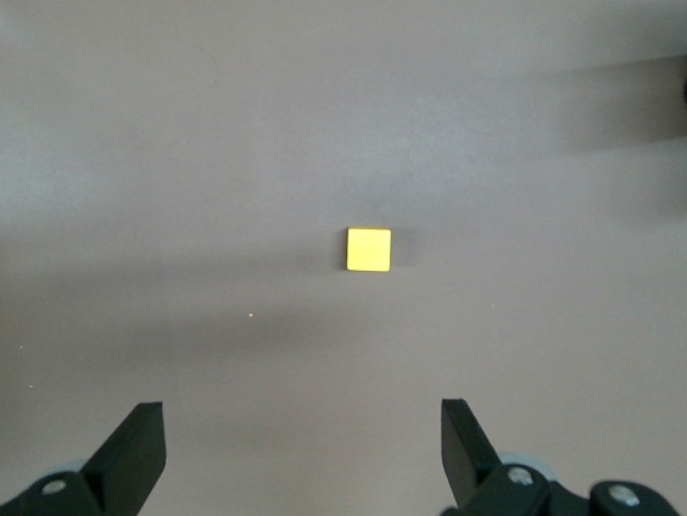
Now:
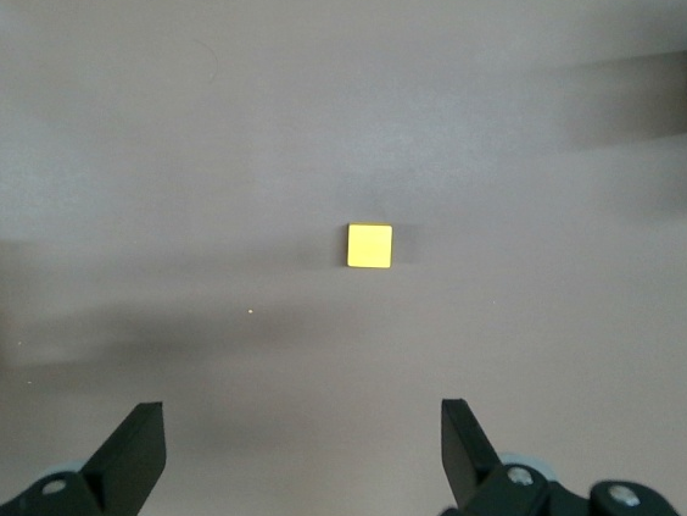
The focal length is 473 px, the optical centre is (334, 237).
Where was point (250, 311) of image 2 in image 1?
[250, 315]
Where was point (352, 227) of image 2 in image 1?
[351, 231]
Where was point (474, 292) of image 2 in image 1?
[473, 295]
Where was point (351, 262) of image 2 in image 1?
[350, 266]
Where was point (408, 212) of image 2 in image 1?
[407, 216]
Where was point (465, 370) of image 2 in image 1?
[465, 373]
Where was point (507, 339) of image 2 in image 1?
[506, 342]
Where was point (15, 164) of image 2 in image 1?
[17, 169]
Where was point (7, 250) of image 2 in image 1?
[10, 255]
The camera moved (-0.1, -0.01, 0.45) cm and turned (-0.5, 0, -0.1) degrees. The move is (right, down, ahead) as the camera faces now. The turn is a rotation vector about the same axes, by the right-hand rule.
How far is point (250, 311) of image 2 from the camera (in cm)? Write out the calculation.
In image 1: (250, 315)
Lens distortion: small
Corrected for the turn = (250, 315) rotated by (0.5, 0, 0.1) degrees = (250, 311)
Disparity in x = 250 - 250 = 0 px, too small to triangulate
Depth by eye: about 60.8 cm
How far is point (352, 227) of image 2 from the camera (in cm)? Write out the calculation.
In image 1: (351, 231)
Lens distortion: small
Corrected for the turn = (351, 231) rotated by (0.5, 0, 0.1) degrees = (351, 227)
Disparity in x = 351 - 352 = -1 px, too small to triangulate
Depth by eye: about 54.9 cm
